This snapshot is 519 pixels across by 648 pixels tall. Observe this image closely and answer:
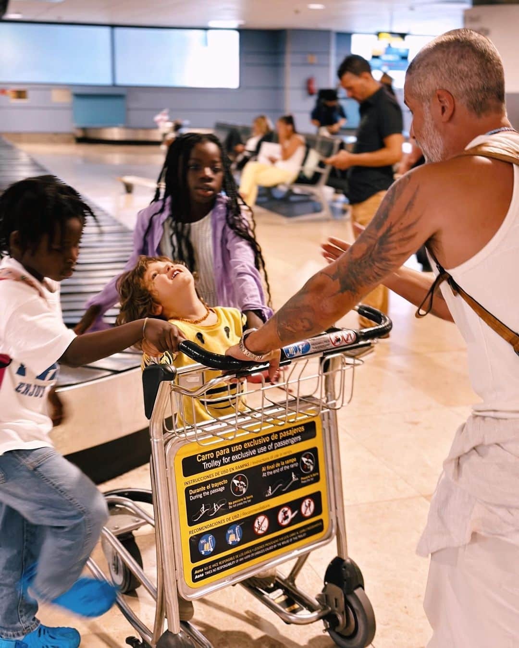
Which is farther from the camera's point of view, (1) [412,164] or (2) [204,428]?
(1) [412,164]

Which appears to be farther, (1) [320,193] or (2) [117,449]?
(1) [320,193]

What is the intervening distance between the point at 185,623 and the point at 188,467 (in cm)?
46

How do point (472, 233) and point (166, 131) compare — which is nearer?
point (472, 233)

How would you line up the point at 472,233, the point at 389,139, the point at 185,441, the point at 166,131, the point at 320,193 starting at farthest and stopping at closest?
the point at 166,131, the point at 320,193, the point at 389,139, the point at 185,441, the point at 472,233

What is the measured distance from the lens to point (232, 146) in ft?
49.3

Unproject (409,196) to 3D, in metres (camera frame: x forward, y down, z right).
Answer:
(1.44, -0.25, 0.29)

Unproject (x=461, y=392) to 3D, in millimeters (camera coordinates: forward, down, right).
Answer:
(4570, 426, 1252)

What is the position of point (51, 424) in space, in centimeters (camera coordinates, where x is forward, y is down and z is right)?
(200, 27, -56)

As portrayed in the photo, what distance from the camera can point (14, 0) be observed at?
18547mm

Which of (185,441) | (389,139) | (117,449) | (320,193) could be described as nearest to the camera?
(185,441)

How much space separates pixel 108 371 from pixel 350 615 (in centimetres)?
178

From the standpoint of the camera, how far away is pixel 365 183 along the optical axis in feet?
17.6

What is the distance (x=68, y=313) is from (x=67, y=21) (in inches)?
909

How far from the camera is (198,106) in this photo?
26.0m

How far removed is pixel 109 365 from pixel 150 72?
24.5 metres

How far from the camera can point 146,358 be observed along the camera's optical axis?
6.52 feet

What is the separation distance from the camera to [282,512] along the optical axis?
218 cm

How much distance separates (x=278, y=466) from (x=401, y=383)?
2.73 metres

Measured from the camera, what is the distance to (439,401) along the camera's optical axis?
14.5 feet

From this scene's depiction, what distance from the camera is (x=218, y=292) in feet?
9.17

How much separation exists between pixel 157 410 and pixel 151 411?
2 centimetres

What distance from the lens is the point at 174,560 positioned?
77.3 inches
